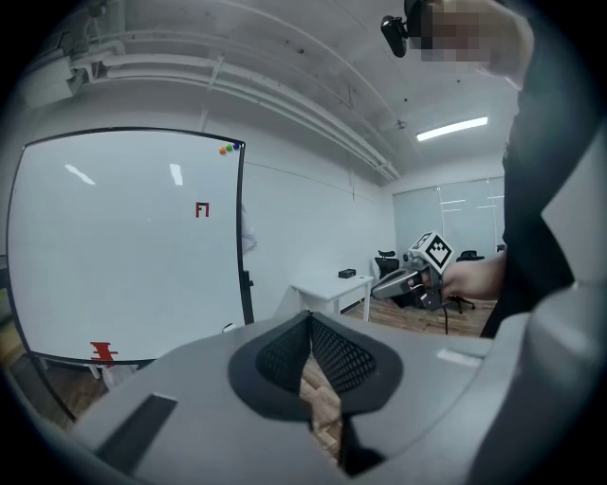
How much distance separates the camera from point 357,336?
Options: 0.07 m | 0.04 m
0.07 m
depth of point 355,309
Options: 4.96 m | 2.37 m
2.37 m
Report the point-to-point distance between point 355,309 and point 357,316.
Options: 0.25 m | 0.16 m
0.25 m
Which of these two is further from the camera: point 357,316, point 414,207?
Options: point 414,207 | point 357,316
point 414,207
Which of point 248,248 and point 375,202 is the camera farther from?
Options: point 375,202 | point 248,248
point 375,202
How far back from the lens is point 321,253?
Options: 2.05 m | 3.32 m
2.05 m
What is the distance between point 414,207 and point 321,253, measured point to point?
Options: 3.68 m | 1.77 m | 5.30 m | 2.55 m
2.55 m
